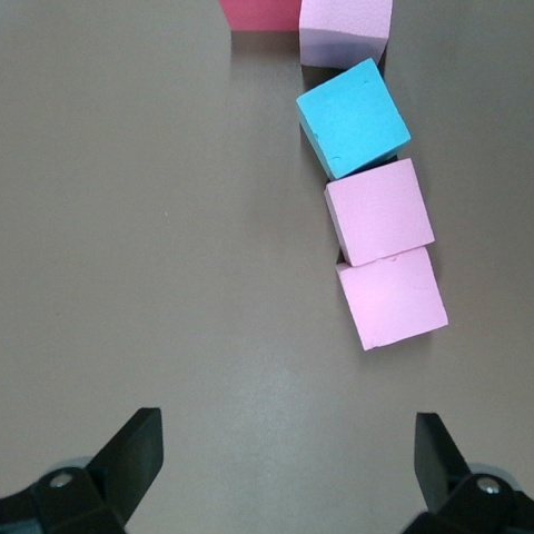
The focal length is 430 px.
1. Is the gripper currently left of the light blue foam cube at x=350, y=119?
yes
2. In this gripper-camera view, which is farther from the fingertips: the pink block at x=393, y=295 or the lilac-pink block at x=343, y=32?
the lilac-pink block
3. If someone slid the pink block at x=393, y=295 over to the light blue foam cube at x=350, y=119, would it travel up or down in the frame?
up
